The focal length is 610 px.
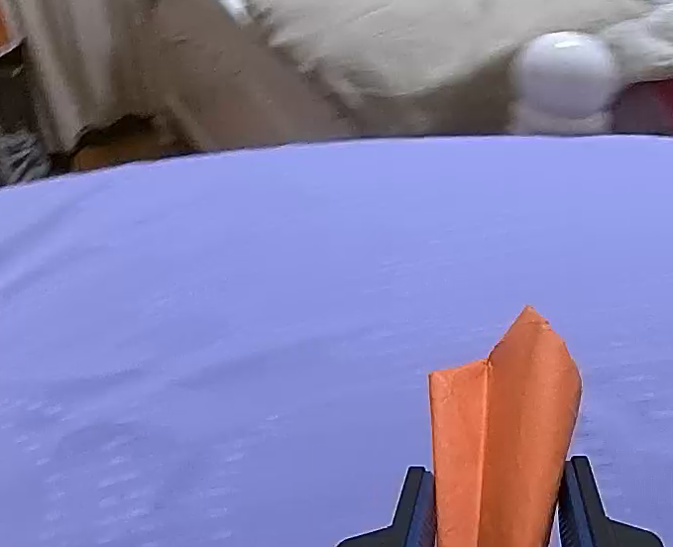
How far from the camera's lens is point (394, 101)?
422 mm

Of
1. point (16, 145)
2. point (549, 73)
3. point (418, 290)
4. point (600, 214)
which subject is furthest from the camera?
point (16, 145)

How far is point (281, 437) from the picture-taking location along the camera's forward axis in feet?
0.62

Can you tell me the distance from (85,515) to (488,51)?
1.192ft

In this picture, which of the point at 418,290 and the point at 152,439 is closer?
the point at 152,439

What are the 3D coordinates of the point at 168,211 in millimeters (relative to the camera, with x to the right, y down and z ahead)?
(-87, -32, 302)

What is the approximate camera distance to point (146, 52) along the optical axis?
166.7 centimetres

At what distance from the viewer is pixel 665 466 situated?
0.16 meters

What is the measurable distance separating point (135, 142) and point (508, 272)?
5.977ft

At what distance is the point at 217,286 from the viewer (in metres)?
0.25

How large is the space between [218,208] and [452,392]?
19.9 centimetres

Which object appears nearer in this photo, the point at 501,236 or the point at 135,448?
the point at 135,448

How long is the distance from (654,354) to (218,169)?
23.9cm

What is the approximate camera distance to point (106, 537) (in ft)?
0.55

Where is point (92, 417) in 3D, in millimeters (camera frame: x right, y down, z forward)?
(-91, 48, 204)

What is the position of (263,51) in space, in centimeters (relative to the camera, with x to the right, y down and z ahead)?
(-8.7, -23.5, 61.8)

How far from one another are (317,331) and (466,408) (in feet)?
0.35

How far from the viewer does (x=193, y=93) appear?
1344 millimetres

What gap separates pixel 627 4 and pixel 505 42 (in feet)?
0.37

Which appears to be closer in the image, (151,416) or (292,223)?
(151,416)

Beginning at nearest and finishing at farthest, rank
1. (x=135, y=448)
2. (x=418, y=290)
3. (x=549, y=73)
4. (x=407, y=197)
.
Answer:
1. (x=135, y=448)
2. (x=418, y=290)
3. (x=407, y=197)
4. (x=549, y=73)

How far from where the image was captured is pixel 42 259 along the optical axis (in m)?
0.29

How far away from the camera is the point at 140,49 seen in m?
1.74
